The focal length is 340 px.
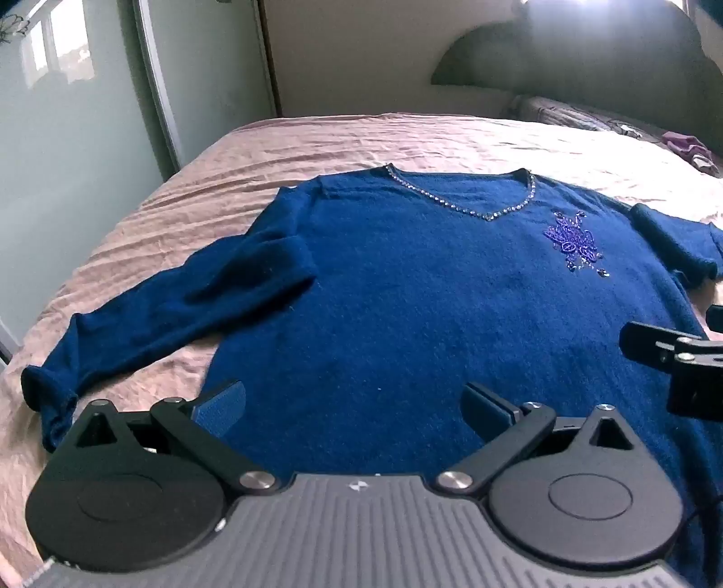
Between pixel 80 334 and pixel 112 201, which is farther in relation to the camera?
pixel 112 201

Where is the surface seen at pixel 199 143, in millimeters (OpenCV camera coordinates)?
(-500, -505, 893)

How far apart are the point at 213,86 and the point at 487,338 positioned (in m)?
1.18

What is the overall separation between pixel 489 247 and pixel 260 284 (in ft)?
0.64

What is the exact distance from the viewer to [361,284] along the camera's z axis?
0.827 ft

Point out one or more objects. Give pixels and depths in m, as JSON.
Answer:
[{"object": "deep blue knitted V-neck sweater", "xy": [407, 295], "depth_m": 0.240}]

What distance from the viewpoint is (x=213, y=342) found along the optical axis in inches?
8.58

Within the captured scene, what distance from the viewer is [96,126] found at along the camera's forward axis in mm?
513

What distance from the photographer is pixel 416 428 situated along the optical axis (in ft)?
0.53

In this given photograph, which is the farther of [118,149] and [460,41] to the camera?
[460,41]

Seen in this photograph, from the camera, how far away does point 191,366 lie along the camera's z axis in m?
0.20

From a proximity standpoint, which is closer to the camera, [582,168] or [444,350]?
[444,350]

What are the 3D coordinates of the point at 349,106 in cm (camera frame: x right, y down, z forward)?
(-3.5, -86.9, 129.9)

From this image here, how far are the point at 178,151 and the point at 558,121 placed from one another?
116.3cm

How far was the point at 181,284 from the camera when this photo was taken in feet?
0.87

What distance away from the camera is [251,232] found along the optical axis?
12.14 inches

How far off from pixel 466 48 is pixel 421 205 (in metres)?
1.23

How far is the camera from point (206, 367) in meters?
0.20
